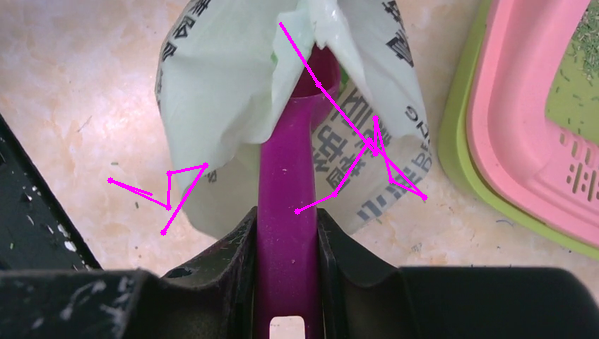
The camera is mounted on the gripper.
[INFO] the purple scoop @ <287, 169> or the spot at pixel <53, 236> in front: the purple scoop @ <287, 169>
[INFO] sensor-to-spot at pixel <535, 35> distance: 21.0 centimetres
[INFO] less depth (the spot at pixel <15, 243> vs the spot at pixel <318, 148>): the spot at pixel <318, 148>
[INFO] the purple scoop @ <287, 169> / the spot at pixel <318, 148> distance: 5.1 centimetres
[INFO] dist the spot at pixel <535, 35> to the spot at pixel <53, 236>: 43.2 centimetres
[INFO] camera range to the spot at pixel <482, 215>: 32.0 centimetres
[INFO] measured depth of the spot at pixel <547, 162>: 21.2 centimetres
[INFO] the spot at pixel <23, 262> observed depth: 28.0 centimetres
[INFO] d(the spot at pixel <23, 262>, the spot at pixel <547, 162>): 44.5 centimetres
